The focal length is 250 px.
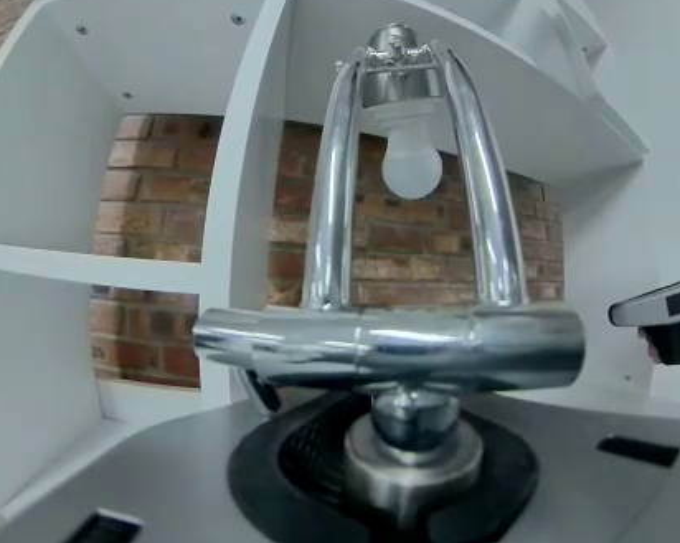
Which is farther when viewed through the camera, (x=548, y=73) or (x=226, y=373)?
(x=548, y=73)

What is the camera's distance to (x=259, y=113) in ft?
0.454

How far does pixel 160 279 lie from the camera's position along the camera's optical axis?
0.112m

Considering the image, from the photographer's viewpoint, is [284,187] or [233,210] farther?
[284,187]

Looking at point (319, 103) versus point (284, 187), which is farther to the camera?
point (284, 187)

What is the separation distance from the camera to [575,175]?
0.411 m

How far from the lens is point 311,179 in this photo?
1.398ft

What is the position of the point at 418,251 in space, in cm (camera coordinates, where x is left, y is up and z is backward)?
(-15.3, 3.8, -47.1)

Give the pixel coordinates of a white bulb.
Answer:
(411,170)

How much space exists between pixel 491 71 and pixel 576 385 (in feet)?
2.292

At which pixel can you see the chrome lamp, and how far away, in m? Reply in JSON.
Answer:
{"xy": [390, 347], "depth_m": 0.057}

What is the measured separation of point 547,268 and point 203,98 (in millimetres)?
846

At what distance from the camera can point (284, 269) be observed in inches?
16.56

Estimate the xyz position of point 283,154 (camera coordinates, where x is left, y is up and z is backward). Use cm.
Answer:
(10.6, 20.8, -41.5)

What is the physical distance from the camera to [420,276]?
1.547 ft

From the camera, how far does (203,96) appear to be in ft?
0.885

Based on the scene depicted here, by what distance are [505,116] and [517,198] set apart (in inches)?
13.26

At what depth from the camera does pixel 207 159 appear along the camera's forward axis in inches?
15.26

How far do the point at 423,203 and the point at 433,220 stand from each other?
0.040 metres
